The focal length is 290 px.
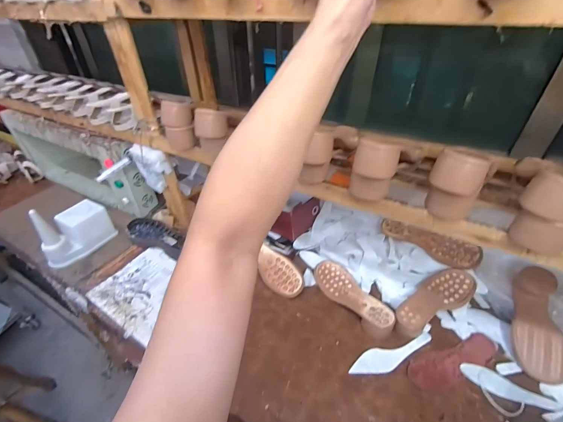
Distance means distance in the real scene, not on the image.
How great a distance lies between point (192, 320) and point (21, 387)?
1455 mm

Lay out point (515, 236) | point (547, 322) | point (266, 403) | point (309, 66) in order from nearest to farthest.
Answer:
point (309, 66) → point (515, 236) → point (266, 403) → point (547, 322)

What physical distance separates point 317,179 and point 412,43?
0.438 m

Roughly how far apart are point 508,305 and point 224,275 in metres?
0.738

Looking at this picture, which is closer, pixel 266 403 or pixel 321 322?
pixel 266 403

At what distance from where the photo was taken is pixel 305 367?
0.614 metres

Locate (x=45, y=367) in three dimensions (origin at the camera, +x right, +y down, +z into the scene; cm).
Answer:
(-106.3, 70.3, 122.2)

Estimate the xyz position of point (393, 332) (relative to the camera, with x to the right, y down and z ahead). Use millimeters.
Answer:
(246, 272, 652)

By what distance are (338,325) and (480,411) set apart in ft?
0.936

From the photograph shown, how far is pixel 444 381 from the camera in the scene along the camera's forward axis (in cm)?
58.2

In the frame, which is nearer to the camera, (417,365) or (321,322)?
(417,365)

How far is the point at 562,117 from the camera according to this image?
2.021ft

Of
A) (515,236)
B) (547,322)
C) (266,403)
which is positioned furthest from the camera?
(547,322)

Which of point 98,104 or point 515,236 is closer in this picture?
point 515,236

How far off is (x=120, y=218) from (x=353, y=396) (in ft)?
3.063

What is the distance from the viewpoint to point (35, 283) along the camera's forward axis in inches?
54.46

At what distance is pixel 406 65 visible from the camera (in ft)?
2.446

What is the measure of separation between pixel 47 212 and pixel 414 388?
1.298m

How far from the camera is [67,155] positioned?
1213 millimetres

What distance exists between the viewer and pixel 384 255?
804 millimetres

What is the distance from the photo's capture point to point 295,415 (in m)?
0.544

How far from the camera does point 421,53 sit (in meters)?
0.725

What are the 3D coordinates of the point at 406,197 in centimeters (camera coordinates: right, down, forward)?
(23.4, -2.4, 56.3)
